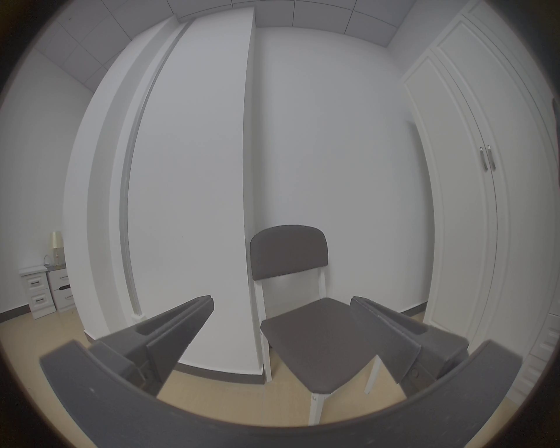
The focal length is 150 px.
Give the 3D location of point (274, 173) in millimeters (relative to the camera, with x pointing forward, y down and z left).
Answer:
(822, -290, 31)

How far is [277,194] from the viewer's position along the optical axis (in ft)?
2.70

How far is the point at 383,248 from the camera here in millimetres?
850

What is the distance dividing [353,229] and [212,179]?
784 millimetres

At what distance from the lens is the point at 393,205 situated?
0.85 meters

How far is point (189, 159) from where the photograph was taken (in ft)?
1.74

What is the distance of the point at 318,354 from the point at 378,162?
107.8cm

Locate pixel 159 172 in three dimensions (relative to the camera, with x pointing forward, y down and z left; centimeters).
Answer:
(52.6, -23.0, 52.7)

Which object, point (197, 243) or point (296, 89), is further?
point (296, 89)

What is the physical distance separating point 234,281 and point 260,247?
164 mm

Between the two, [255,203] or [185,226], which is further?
[255,203]

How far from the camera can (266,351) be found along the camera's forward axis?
543 mm

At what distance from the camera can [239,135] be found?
1.770 ft

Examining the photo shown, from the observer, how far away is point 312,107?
0.83m

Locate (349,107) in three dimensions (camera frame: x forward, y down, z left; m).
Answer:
(0.837, -0.830, -0.486)

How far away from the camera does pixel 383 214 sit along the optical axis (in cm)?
84.9

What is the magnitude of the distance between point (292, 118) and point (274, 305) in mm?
1134

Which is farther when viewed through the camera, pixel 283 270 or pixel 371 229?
pixel 371 229

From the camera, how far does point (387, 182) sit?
33.45 inches

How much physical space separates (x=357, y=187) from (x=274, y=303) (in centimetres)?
84.8

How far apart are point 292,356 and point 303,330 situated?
5.05 inches
